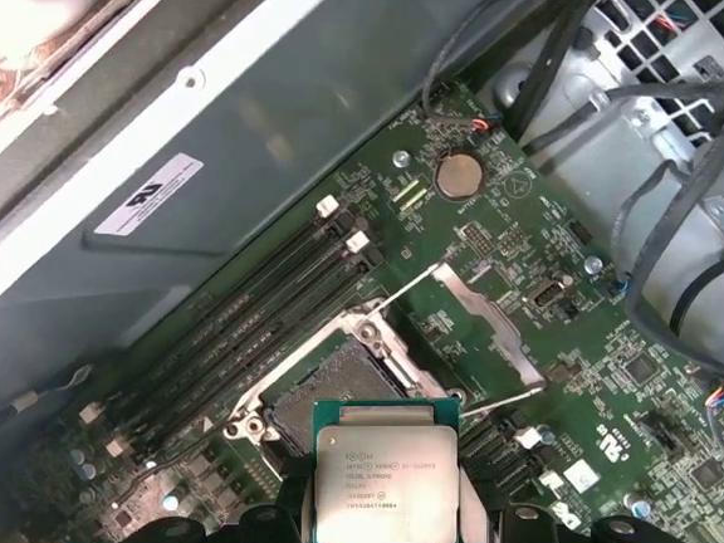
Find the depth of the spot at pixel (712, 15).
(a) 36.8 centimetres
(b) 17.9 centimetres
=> b
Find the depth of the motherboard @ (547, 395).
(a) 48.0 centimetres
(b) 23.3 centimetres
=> b
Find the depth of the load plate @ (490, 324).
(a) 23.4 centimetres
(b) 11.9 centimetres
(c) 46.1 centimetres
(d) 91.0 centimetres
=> a
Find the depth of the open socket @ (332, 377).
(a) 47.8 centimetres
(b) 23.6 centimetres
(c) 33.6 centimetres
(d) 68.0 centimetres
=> b
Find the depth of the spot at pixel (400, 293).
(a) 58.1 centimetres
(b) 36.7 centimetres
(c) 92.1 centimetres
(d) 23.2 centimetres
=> d
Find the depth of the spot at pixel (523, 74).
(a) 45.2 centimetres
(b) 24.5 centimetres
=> b
